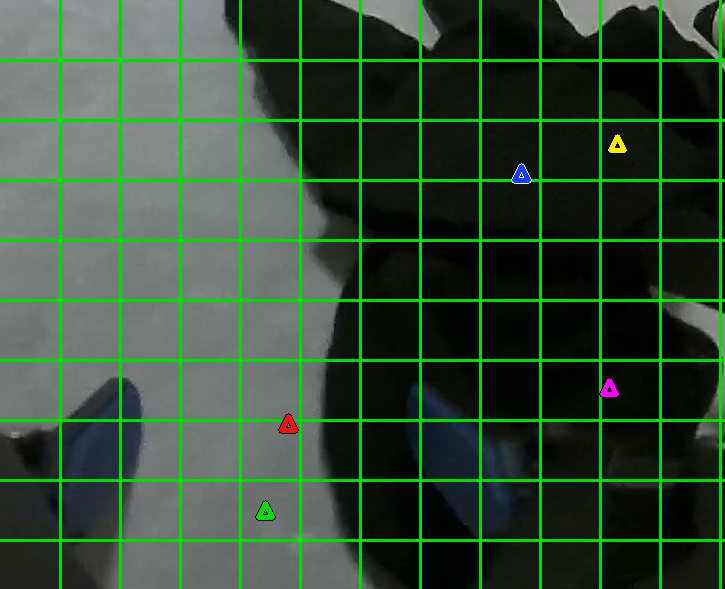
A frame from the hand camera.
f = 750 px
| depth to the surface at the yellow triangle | 218 millimeters |
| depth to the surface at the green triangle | 164 millimeters |
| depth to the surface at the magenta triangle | 193 millimeters |
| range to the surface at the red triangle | 180 millimeters |
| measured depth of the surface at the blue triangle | 204 millimeters |
